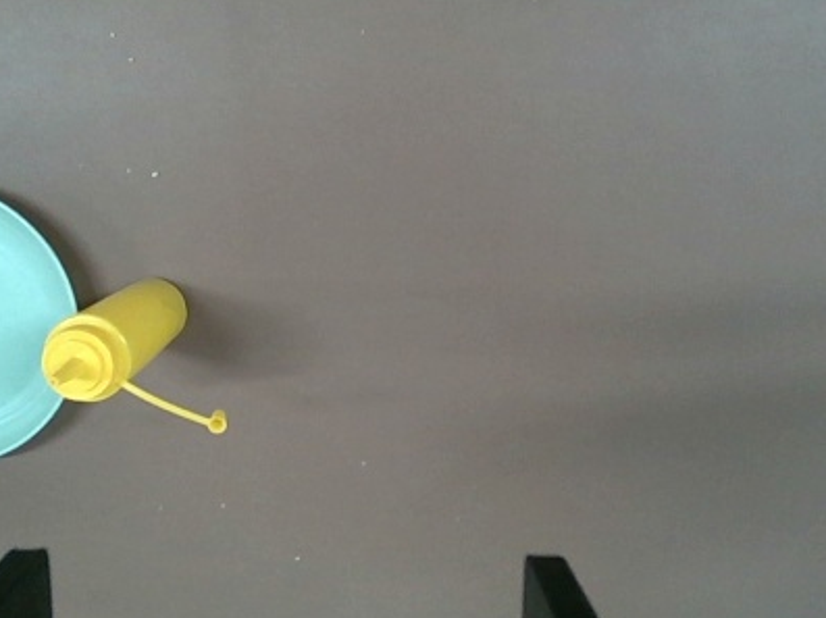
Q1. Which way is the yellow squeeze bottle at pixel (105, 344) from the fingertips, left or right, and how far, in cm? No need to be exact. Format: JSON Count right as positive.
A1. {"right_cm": -11}

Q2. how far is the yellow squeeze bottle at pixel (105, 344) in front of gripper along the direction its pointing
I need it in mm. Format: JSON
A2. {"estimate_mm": 252}

